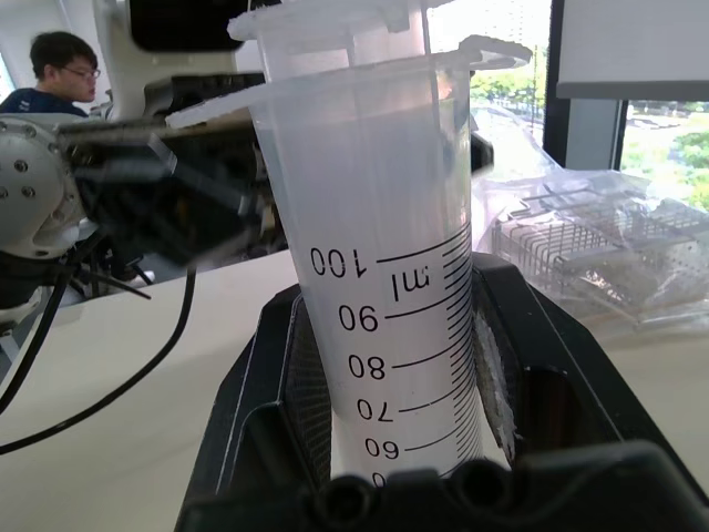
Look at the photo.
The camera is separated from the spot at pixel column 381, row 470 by 0.089 m.
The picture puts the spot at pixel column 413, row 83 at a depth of 0.063 m.
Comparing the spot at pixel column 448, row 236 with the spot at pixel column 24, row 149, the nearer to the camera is the spot at pixel column 448, row 236.
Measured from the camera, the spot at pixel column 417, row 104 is 0.064 m away.
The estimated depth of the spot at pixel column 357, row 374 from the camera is 0.080 m.
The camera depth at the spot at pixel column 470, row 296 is 0.082 m.
